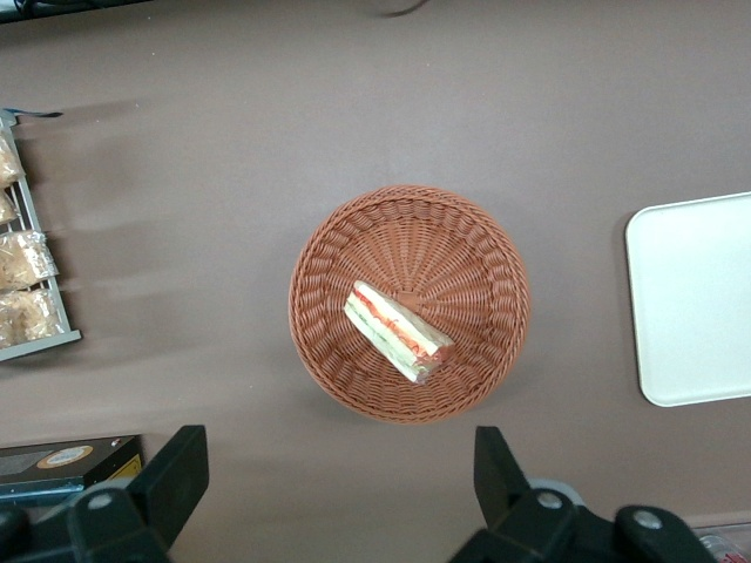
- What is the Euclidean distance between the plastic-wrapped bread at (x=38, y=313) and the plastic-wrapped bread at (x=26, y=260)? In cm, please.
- 7.0 cm
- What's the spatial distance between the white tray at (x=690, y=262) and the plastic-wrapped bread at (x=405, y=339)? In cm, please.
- 39.3 cm
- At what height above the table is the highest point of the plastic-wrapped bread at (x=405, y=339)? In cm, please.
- 12.2 cm
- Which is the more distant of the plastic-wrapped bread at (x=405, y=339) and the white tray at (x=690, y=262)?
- the white tray
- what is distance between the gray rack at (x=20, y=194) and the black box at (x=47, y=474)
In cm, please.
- 36.1 cm
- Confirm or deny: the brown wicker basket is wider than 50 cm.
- no
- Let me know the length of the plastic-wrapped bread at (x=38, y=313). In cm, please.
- 6.2 cm
